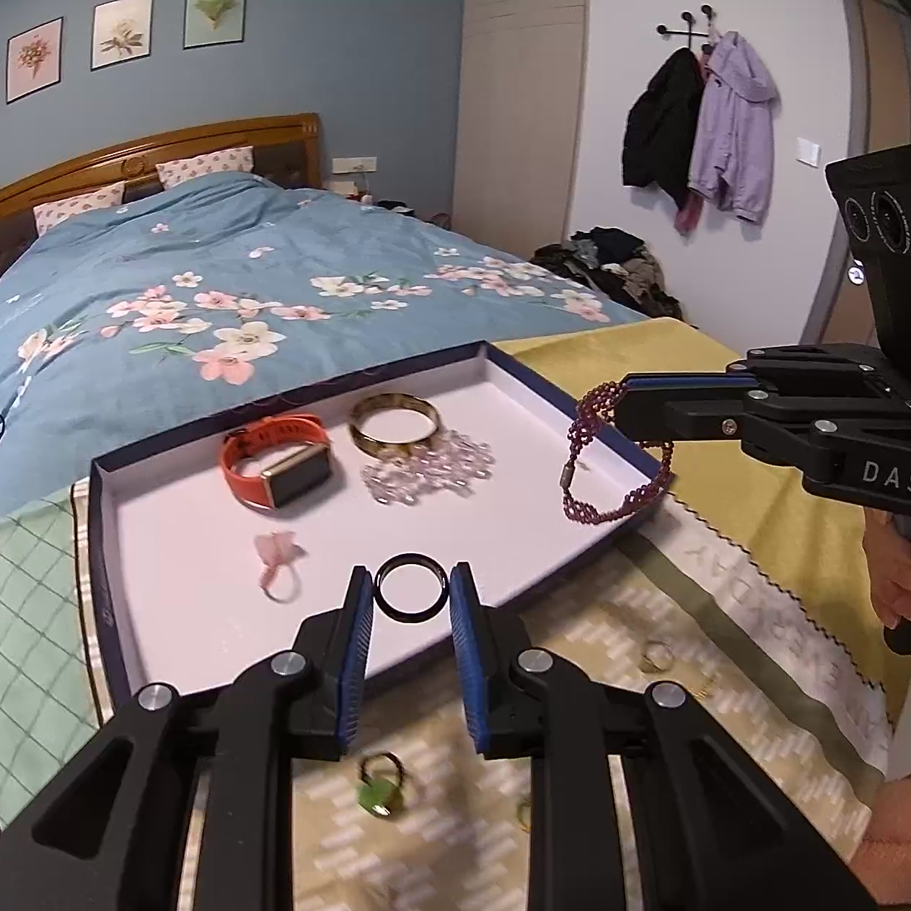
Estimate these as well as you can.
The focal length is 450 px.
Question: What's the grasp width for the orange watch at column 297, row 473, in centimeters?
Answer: The real width of the orange watch at column 297, row 473 is roughly 6.1 cm.

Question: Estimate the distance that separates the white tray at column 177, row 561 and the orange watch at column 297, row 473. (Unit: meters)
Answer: Measured point to point, the white tray at column 177, row 561 and the orange watch at column 297, row 473 are 0.081 m apart.

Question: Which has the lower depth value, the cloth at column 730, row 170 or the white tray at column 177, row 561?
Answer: In the comparison between the cloth at column 730, row 170 and the white tray at column 177, row 561, the closer to the camera is the white tray.

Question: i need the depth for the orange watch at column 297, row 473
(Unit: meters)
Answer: The z-distance from the camera to the orange watch at column 297, row 473 is 0.234 m.

